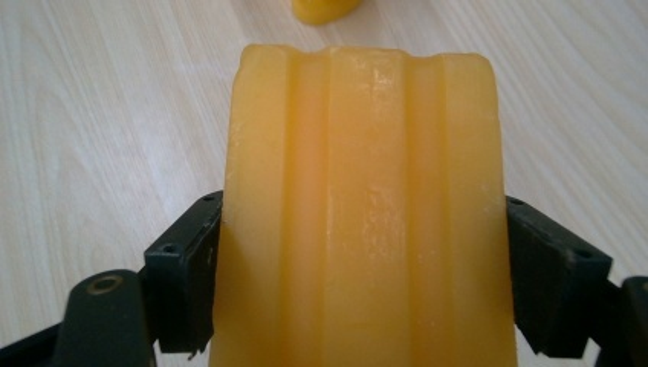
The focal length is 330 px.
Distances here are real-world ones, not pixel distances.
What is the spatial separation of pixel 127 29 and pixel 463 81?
19.1cm

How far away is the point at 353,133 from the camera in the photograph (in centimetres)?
8.2

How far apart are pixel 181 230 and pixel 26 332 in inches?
5.53

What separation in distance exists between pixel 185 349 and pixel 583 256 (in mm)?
82

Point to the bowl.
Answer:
(324, 8)

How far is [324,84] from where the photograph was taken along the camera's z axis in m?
0.085

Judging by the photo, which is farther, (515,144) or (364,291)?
(515,144)

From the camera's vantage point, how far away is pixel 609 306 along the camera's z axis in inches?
2.45

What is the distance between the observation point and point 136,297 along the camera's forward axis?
0.059 m

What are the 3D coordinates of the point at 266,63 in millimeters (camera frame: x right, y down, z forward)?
(-15, -31, 86)

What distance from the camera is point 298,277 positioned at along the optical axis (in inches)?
3.00

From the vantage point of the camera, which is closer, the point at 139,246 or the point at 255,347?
the point at 255,347

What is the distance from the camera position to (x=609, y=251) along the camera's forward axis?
0.551 ft

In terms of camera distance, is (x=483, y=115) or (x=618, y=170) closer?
(x=483, y=115)

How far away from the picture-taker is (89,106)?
17.6 centimetres

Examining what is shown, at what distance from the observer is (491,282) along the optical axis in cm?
7.6

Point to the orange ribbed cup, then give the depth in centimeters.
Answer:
(367, 213), 7.8 centimeters

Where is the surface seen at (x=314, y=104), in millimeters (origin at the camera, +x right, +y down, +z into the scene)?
(-2, -20, 84)

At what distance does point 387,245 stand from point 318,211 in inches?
0.70
